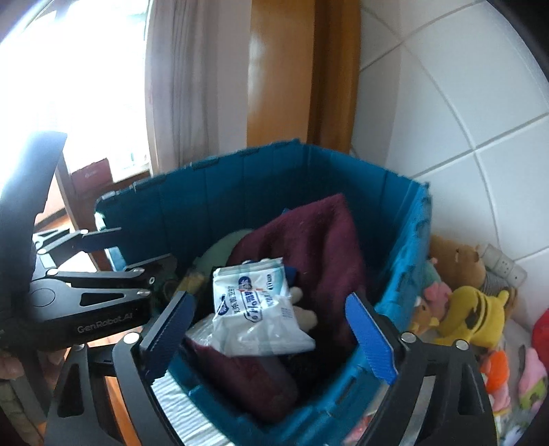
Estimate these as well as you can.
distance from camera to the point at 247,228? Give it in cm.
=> 54.2 centimetres
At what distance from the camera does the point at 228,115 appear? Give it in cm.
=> 108.8 centimetres
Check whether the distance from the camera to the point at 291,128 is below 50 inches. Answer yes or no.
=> Yes
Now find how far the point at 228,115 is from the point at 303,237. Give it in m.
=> 1.131 metres
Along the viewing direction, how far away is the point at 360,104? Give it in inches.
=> 23.1 inches
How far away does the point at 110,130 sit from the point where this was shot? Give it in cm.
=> 92.8 centimetres
